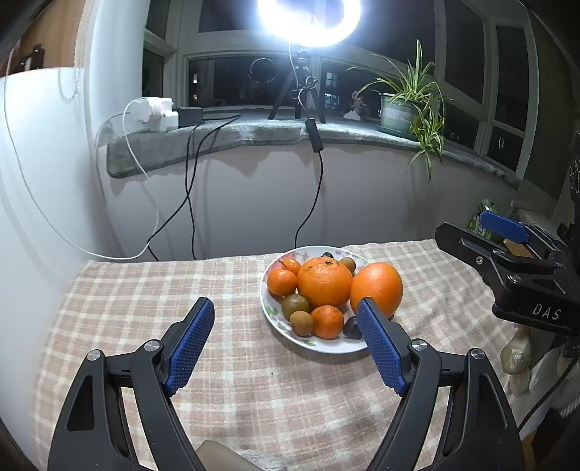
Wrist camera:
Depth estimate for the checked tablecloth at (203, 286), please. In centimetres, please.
30.5 cm
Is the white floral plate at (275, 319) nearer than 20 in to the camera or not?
Yes
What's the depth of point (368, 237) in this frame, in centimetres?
60.2 cm
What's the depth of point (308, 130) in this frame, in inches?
15.5 in
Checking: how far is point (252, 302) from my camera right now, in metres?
0.293 m
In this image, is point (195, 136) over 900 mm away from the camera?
No
